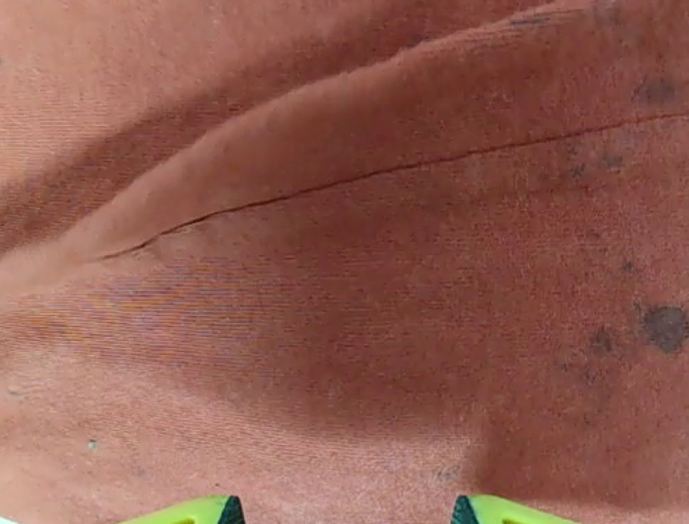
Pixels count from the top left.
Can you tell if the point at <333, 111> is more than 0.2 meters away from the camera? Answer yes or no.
no

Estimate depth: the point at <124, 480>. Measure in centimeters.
Looks like 13.4 centimeters.

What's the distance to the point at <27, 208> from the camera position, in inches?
About 4.5 inches.

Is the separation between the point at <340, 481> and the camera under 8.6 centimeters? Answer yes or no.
no

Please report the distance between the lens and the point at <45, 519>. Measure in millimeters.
Around 153 millimeters.

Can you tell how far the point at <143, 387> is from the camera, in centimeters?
It's roughly 12.2 centimeters from the lens.

